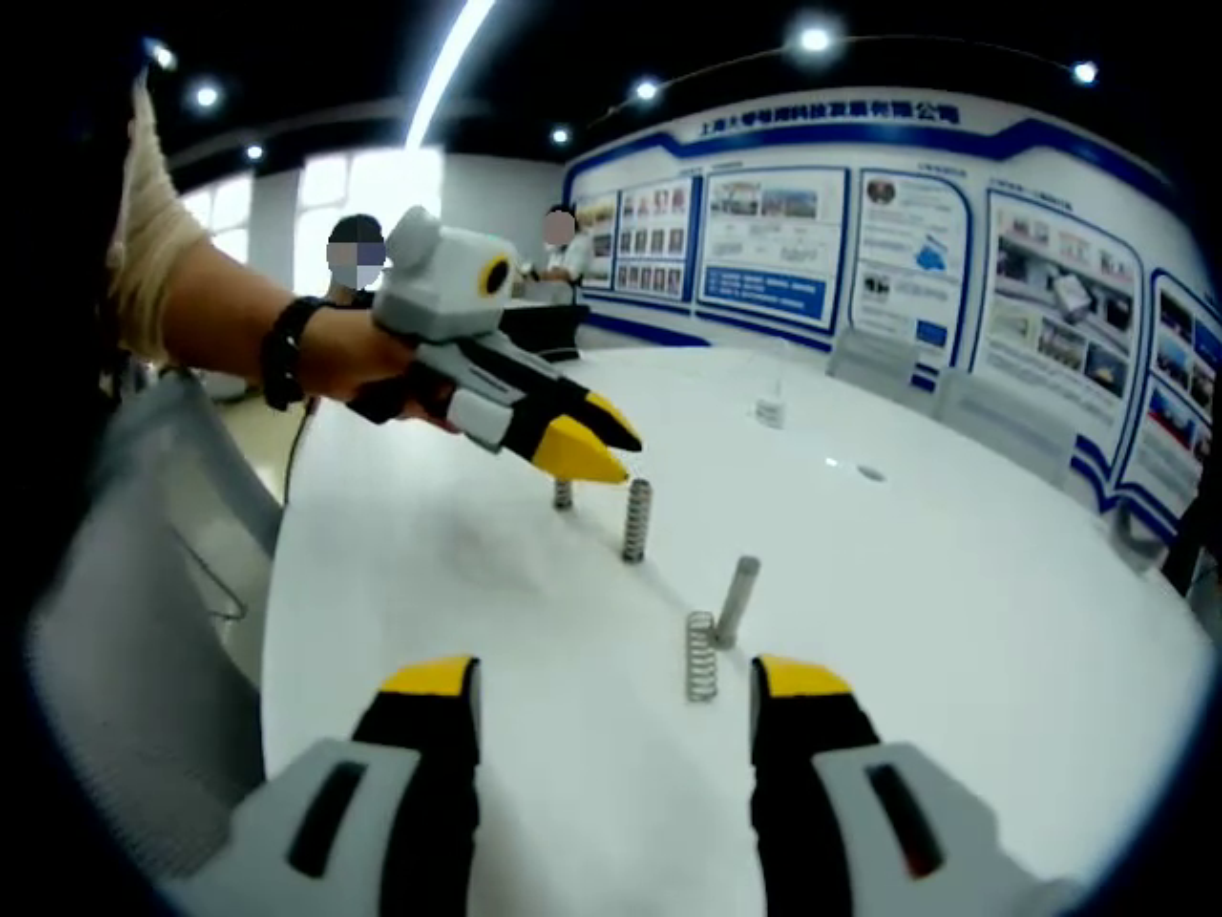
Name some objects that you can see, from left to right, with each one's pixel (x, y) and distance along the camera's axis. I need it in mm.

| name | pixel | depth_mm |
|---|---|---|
| metal spring | [562, 488] | 307 |
| blue white wall poster | [596, 216] | 3630 |
| metal spring | [640, 490] | 238 |
| blue white wall poster | [653, 245] | 3051 |
| metal spring | [701, 661] | 188 |
| grey metal rod | [747, 570] | 178 |
| blue white wall poster | [772, 237] | 2108 |
| grey chair | [883, 367] | 1586 |
| blue white wall poster | [913, 232] | 1342 |

